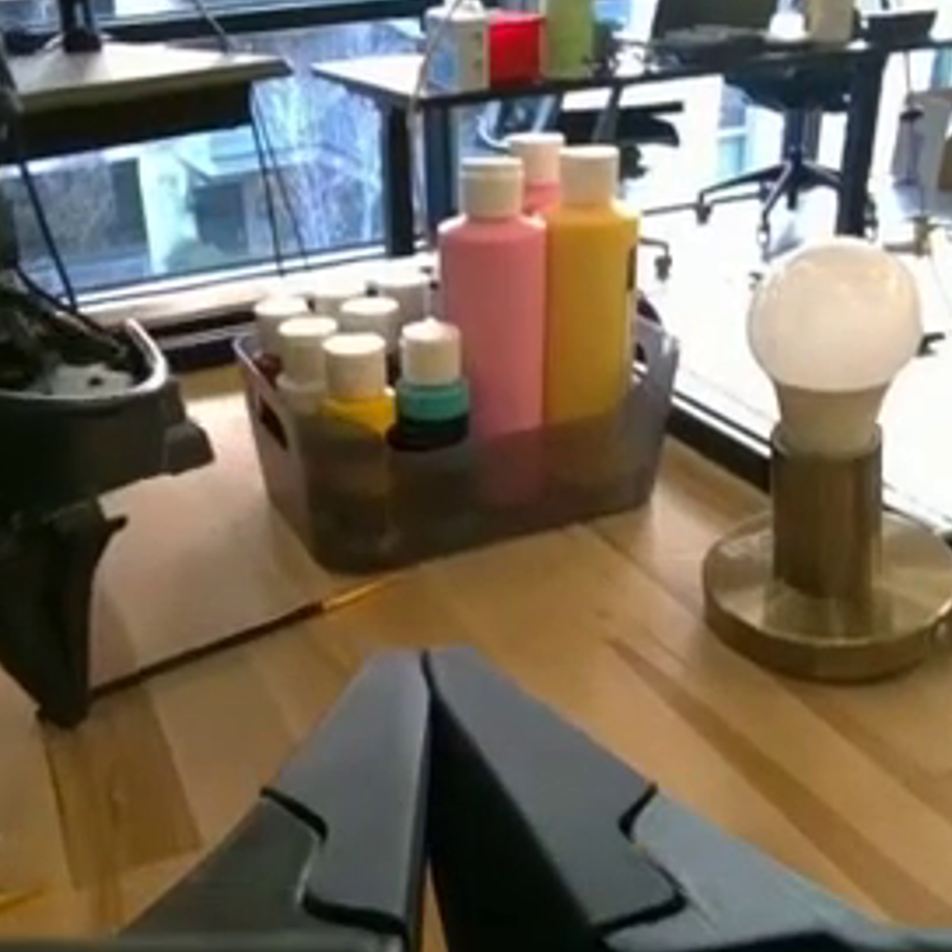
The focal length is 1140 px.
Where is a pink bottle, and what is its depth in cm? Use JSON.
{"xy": [491, 243], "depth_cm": 50.7}
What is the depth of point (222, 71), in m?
1.19
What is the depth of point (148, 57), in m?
1.28
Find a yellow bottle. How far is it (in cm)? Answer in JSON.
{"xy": [593, 225], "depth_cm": 51.5}
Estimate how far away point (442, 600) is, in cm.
49.9
